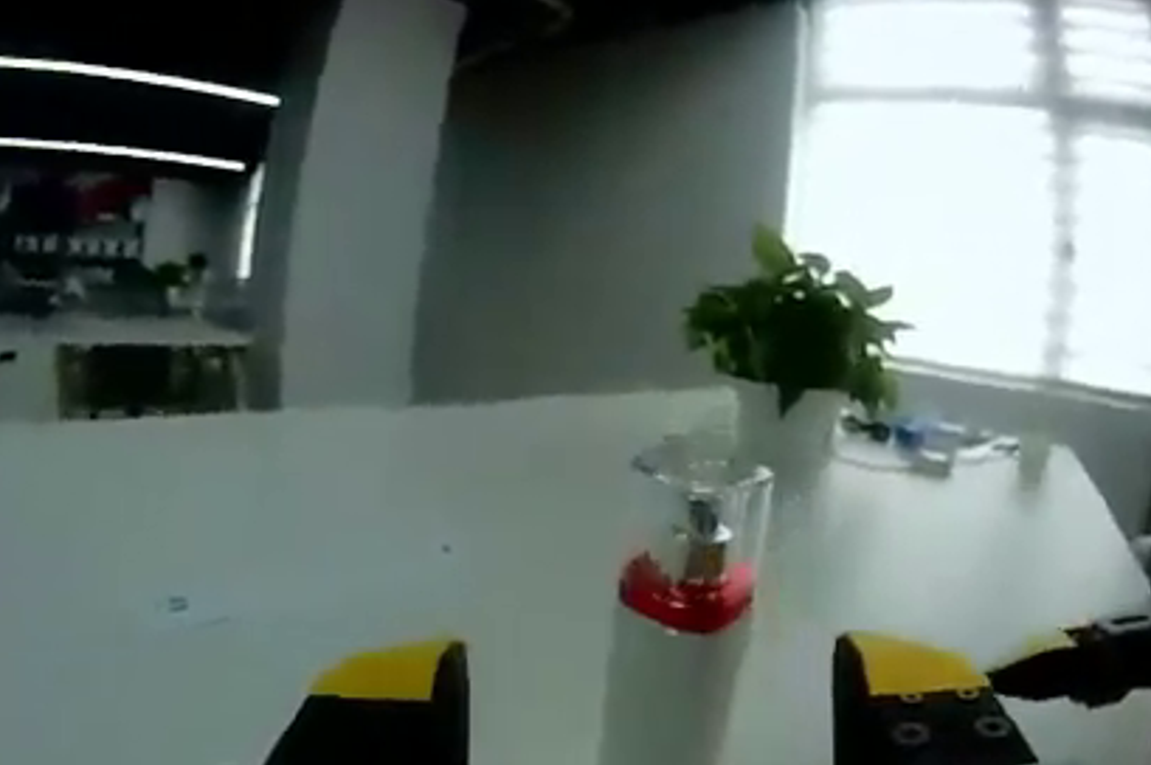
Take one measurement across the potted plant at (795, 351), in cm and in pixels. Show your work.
Real size ≈ 27.9 cm
Edges: (722, 286), (850, 400)
Apparent size = √((850 − 722)² + (400 − 286)²) = 171 px
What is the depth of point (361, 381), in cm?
261.0
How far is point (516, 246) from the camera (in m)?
3.210
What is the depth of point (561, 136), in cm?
303.6
